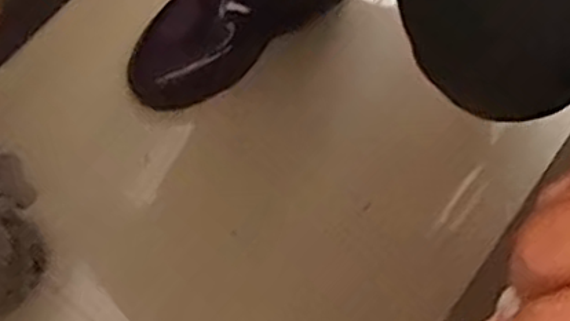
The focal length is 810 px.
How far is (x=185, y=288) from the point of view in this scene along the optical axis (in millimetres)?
662

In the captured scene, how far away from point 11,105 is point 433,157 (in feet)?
1.18

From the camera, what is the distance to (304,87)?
28.32 inches

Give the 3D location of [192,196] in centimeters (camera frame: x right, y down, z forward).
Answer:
(-8.0, 3.0, 68.8)

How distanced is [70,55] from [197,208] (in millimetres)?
177

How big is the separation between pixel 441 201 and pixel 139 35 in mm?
295

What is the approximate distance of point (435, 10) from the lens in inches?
19.27

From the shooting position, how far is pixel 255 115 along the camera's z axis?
28.04 inches

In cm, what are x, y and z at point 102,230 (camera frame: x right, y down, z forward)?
(-15.2, 5.8, 66.5)

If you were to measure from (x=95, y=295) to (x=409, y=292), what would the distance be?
0.814 feet

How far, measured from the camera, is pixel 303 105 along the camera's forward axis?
716 mm

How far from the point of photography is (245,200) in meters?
0.69

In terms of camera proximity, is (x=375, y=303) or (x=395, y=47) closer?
(x=375, y=303)

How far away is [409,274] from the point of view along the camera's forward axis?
2.182 ft

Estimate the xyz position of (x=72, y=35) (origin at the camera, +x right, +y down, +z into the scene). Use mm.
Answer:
(-192, -113, 710)

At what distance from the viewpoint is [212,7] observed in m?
0.69

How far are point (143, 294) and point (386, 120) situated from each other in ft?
0.83

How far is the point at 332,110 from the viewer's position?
0.71 m

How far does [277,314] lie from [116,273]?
0.440 ft
